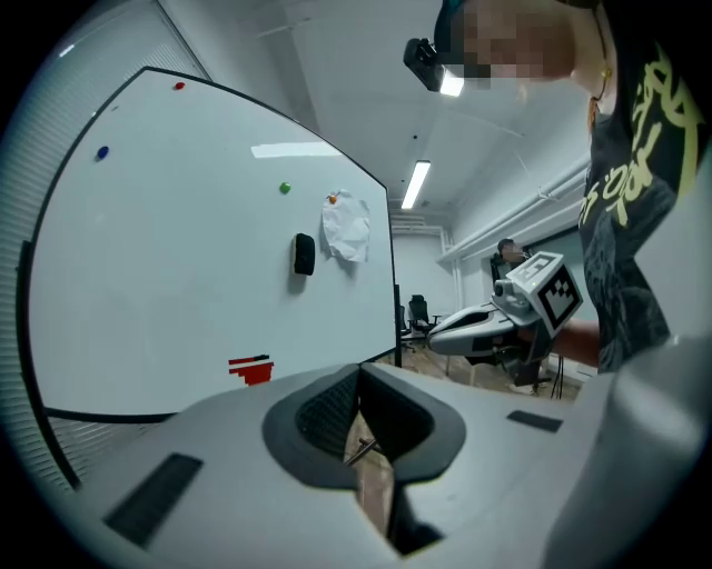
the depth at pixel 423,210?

360.2 cm.

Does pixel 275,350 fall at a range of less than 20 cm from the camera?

No.

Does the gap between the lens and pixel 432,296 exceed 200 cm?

Yes.

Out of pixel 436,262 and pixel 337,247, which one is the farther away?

Pixel 436,262.

